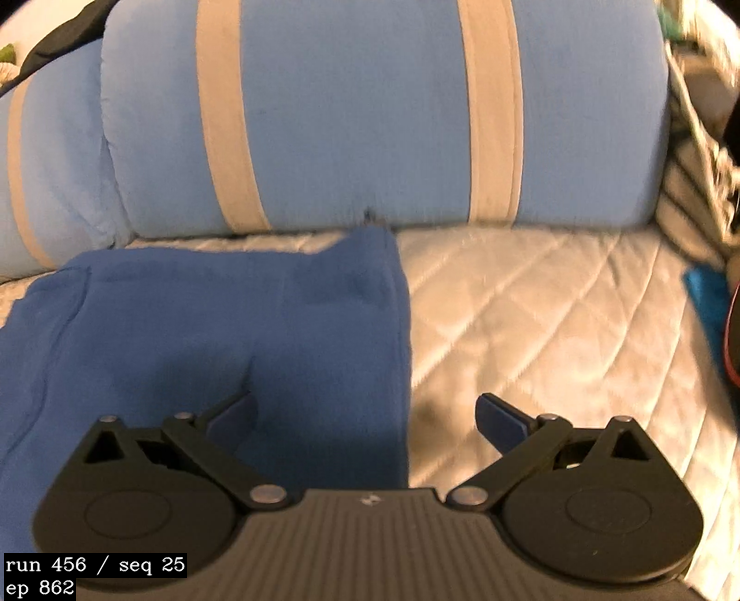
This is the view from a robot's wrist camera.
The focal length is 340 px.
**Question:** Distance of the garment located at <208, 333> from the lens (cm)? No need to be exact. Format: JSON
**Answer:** {"estimate_cm": 19}

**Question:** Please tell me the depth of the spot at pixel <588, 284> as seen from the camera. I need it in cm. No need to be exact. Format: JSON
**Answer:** {"estimate_cm": 22}

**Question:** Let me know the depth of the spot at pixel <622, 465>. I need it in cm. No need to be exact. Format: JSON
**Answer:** {"estimate_cm": 6}

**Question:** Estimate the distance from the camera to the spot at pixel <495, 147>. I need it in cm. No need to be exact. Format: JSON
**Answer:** {"estimate_cm": 23}

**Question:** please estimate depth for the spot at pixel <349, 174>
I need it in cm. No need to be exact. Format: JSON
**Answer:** {"estimate_cm": 25}

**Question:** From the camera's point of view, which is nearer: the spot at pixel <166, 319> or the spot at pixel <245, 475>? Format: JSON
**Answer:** {"estimate": "spot at pixel <245, 475>"}

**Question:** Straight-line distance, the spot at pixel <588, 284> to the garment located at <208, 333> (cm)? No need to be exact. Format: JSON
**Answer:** {"estimate_cm": 27}

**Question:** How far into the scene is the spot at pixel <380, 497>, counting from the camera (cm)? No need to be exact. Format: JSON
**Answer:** {"estimate_cm": 6}

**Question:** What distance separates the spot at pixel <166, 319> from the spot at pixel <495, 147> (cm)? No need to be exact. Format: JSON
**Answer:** {"estimate_cm": 26}

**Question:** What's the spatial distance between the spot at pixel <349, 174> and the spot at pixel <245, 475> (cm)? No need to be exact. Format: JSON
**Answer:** {"estimate_cm": 24}

